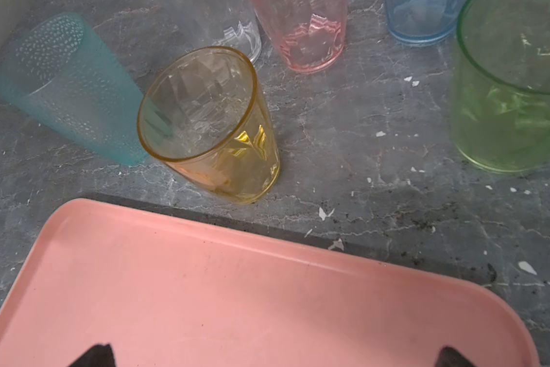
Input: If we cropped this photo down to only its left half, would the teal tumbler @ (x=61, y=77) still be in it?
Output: yes
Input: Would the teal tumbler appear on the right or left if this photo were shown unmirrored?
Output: left
